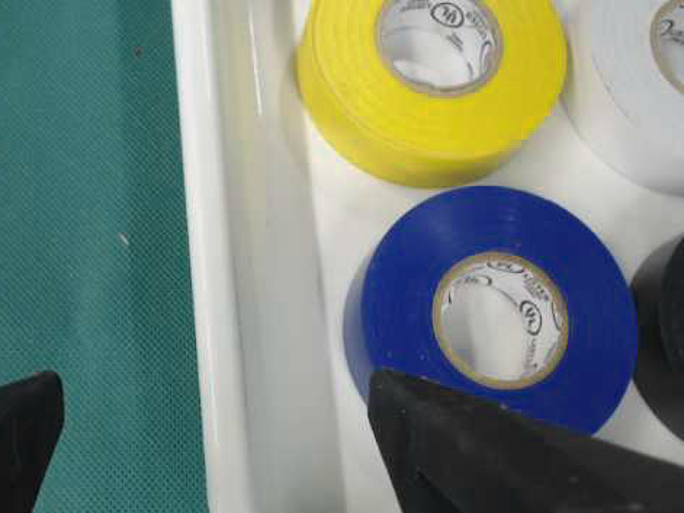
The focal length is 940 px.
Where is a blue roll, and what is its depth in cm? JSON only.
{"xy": [392, 307], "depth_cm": 24.4}
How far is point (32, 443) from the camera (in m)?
0.14
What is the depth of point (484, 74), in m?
0.26
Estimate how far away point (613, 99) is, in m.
0.27
